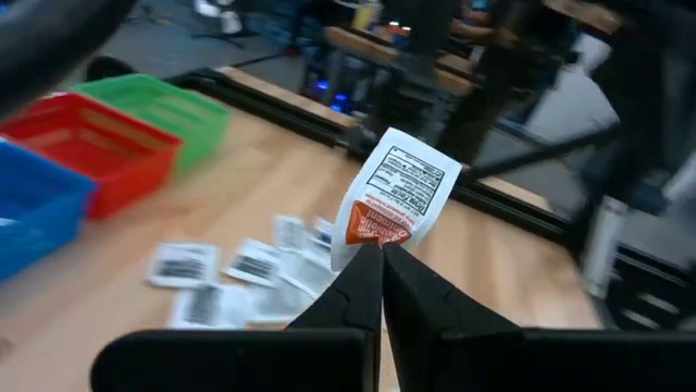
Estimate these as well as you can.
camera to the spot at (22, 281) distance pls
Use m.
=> 0.263 m
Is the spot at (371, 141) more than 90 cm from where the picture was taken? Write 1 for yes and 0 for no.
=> 0
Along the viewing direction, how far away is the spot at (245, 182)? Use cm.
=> 45.8 cm
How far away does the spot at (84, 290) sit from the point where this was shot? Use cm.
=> 27.2 cm
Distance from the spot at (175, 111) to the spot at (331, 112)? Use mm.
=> 347 mm
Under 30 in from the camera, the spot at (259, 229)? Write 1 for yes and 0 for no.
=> 1
